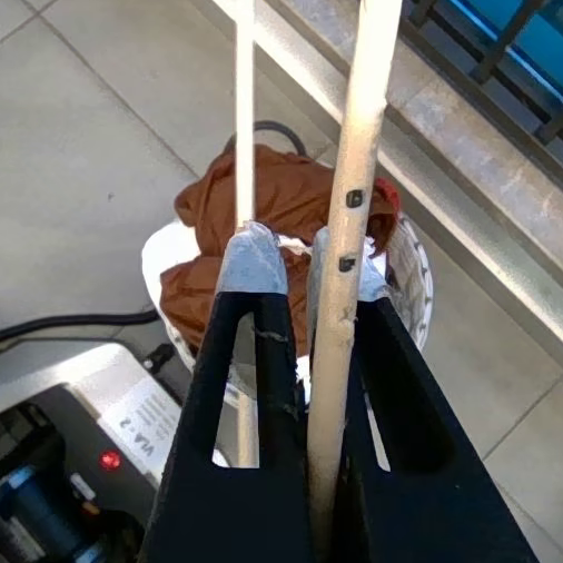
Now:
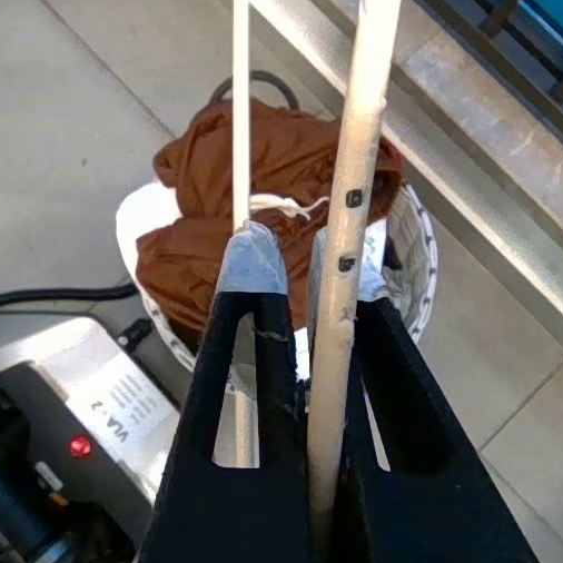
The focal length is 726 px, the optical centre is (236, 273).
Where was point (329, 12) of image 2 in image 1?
[333, 60]
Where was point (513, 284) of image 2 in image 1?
[510, 306]
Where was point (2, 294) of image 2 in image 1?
[36, 319]
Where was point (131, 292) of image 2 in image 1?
[154, 317]
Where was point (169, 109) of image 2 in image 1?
[188, 147]
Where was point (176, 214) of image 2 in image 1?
[195, 251]
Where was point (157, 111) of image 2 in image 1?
[176, 149]
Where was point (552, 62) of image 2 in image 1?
[538, 106]
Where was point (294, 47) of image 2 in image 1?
[300, 85]
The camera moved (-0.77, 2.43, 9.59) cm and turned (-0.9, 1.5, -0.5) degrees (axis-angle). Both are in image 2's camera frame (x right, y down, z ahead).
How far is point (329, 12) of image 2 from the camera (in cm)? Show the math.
Same point in image 1: (333, 60)
Lens distortion: small
Corrected for the turn = (333, 60) rotated by (0.9, -1.5, 0.5) degrees = (316, 49)
Shift in y = 49 - 12 = 37 px
Pixels from centre = 49 - 273 = -224 px
Depth = (focal length * move down - pixels from centre * move ahead) / shift = (726 * 2.43 - (-224) * 9.59) / 37 = (1764.18 - (-2148.16)) / 37 = 3912.34 / 37 = 105.7 cm
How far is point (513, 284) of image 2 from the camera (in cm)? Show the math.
Same point in image 1: (510, 306)
Lens distortion: small
Corrected for the turn = (510, 306) rotated by (0.9, -1.5, 0.5) degrees = (488, 297)
Shift in x = 488 - 513 = -25 px
Pixels from centre = 488 - 236 = 252 px
Depth = (focal length * move right - pixels from centre * move ahead) / shift = (726 * (-0.77) - 252 * 9.59) / (-25) = (-559.02 - 2416.68) / (-25) = -2975.7 / (-25) = 119.0 cm
